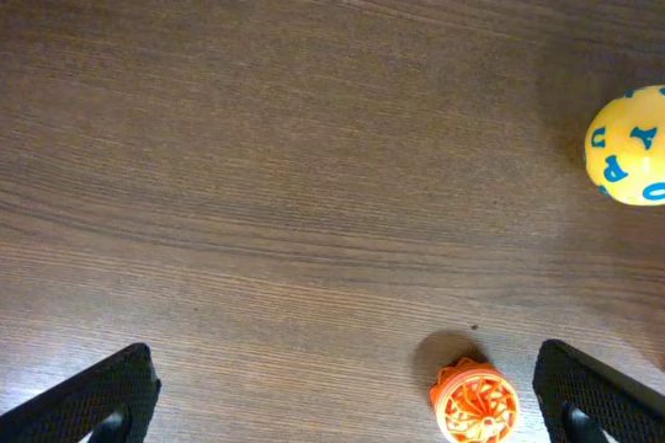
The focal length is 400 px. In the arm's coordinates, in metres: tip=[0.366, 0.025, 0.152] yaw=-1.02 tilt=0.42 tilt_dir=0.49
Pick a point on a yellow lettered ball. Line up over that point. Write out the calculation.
Yellow lettered ball: pixel (656, 143)
Where the gripper would land: (340, 263)
Error right in the picture ≈ 0.158 m
Error up in the picture ≈ 0.071 m
Picture right, in the arm's axes = (cos(yaw), sin(yaw)) = (cos(-1.02), sin(-1.02)) = (0.523, -0.852)
Picture up, in the arm's axes = (-sin(yaw), cos(yaw)) = (0.852, 0.523)
Move = error right × picture right + error up × picture up = 0.158 × (0.523, -0.852) + 0.071 × (0.852, 0.523) = (0.143, -0.097) m
Target = tip + move = (0.366, 0.025) + (0.143, -0.097) = (0.509, -0.072) m
Distance to move = √(0.143² + (-0.097)²) = 0.173 m
Lined up to begin with (within 0.02 m)? 0.173 ≥ 0.02, so no
